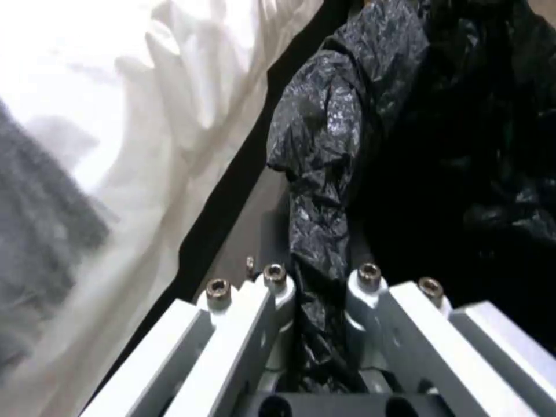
Prompt: In this photo, does the point at 275,92 lie less than 1000 mm from the point the shot was taken from? Yes or no?
Response: yes

Prompt: Which is farther from the spot the photo was taken from, the point at 135,253 or the point at 166,329?
Response: point at 135,253

Prompt: Camera-to-point at 296,51 range? Use millimetres. Digits only.
Response: 685

Prompt: Can you tell how far the point at 271,223 is from the camera? Use millimetres. Digits only.
Response: 124

